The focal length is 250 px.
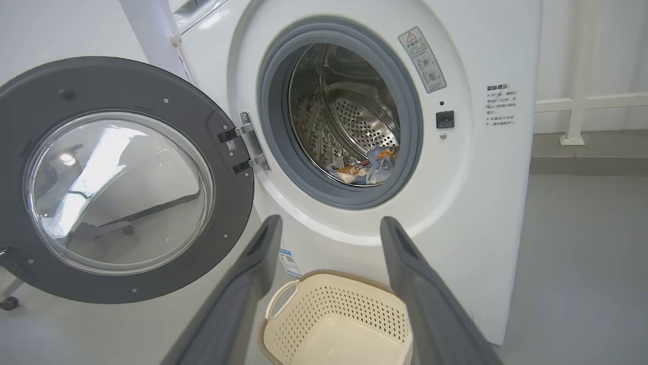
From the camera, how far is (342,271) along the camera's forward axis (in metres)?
0.579

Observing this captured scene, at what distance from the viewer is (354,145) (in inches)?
27.45

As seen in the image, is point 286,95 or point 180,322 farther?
point 180,322

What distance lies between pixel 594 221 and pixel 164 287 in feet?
3.519

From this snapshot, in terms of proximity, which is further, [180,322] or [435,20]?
[180,322]

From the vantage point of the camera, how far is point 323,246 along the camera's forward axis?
57.5cm

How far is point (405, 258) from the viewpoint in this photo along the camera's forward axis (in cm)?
7.9

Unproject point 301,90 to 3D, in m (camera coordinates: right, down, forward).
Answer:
(-0.052, -0.218, 0.595)

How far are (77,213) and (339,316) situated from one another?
0.547 meters

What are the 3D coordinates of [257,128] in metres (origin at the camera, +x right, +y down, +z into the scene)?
(-0.138, -0.111, 0.517)

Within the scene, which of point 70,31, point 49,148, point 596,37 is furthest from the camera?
point 70,31

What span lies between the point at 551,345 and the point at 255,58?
29.01 inches

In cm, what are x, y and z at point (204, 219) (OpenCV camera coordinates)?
(-24.1, 7.6, 50.0)

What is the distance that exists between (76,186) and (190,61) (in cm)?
29.9

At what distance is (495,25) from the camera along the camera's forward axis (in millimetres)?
238

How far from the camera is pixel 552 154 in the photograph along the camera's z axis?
836 millimetres

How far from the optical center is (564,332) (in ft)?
1.428

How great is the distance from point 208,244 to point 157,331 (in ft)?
1.390

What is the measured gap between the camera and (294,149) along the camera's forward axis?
0.554 meters

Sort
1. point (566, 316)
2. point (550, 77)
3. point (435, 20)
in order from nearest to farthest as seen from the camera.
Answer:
point (435, 20)
point (566, 316)
point (550, 77)

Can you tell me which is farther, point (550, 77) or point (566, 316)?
point (550, 77)

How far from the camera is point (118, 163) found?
39.6 centimetres

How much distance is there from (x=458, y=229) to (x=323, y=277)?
323 mm
